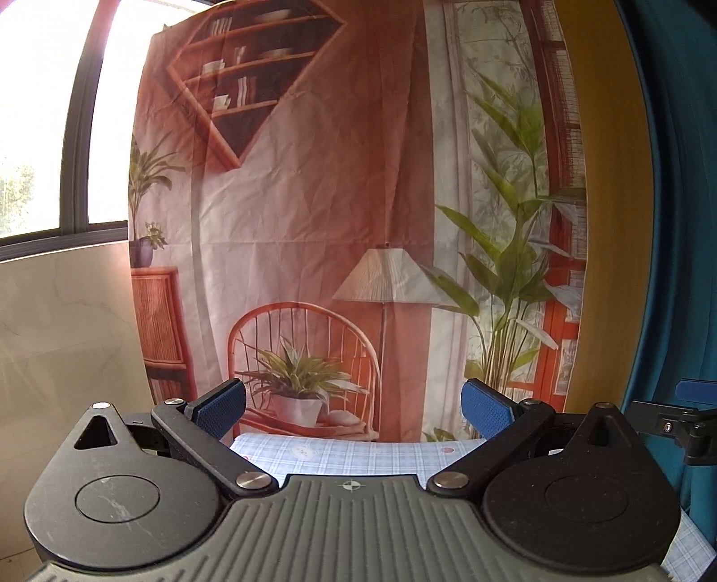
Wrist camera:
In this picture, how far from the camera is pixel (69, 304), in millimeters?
753 millimeters
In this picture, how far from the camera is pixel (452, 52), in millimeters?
579 millimeters
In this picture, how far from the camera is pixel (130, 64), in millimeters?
783 millimeters
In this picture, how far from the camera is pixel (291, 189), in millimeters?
705 millimeters
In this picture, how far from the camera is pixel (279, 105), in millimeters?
664 millimeters
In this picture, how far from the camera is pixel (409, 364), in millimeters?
757 millimeters
